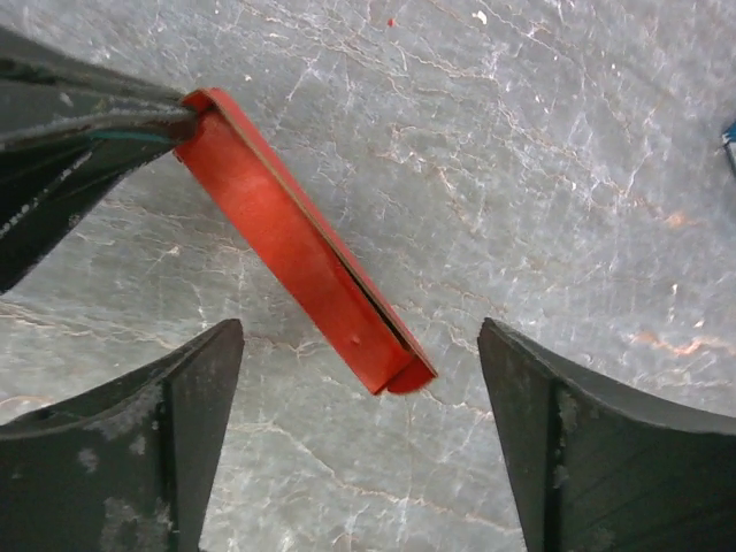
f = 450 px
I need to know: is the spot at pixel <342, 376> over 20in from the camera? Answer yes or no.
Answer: No.
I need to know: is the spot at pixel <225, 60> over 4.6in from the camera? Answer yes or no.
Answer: Yes.
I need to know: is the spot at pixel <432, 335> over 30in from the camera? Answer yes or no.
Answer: No.
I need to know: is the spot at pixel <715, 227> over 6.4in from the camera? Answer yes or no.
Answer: Yes.
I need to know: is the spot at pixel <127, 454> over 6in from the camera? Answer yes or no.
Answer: No.
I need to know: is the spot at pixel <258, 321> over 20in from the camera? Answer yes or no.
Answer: No.
